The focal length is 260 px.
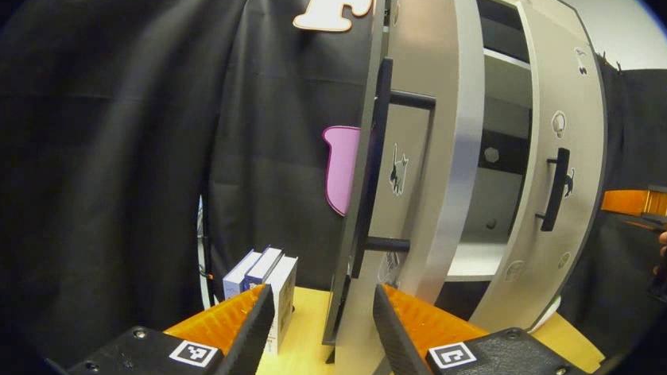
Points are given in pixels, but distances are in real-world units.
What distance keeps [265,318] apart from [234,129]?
62.0cm

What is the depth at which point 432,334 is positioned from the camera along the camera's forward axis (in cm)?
8.7

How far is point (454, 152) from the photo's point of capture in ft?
0.334

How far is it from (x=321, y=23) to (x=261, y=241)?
0.749 meters

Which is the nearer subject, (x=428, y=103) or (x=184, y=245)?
(x=428, y=103)

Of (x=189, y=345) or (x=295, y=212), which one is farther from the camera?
(x=295, y=212)

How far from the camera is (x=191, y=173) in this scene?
53.3cm

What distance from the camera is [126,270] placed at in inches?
13.46

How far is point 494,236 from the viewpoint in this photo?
1.934ft

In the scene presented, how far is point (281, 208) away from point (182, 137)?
351mm

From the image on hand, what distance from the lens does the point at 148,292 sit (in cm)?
39.7

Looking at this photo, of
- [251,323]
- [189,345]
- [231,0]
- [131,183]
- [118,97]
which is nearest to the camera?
[189,345]

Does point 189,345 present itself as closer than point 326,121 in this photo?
Yes

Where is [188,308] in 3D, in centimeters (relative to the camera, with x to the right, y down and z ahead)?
(-38.4, 37.5, 53.0)

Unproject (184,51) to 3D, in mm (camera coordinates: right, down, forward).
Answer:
(-324, -335, 408)

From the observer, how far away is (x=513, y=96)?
49.0 centimetres

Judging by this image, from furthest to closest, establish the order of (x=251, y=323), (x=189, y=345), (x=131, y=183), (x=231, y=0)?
(x=231, y=0), (x=131, y=183), (x=251, y=323), (x=189, y=345)

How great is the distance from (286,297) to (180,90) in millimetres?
568

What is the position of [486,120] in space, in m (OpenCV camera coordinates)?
(0.415, -0.200, 0.573)

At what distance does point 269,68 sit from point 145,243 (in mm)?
601

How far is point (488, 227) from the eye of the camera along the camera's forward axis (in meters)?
0.616

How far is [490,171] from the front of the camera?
59.2cm

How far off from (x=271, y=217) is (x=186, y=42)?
572 millimetres
